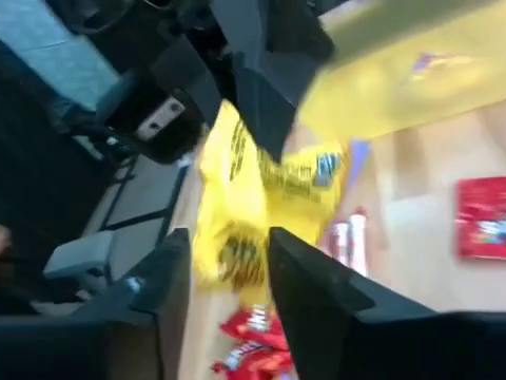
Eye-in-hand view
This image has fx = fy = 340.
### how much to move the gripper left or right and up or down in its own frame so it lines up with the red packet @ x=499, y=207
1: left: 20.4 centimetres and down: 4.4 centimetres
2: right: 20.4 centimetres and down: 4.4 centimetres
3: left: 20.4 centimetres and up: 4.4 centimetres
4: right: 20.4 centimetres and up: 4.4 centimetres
2: right: 20.4 centimetres and down: 4.4 centimetres

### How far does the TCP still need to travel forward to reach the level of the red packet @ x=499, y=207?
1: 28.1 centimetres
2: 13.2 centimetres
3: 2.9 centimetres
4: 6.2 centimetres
2: 13.2 centimetres

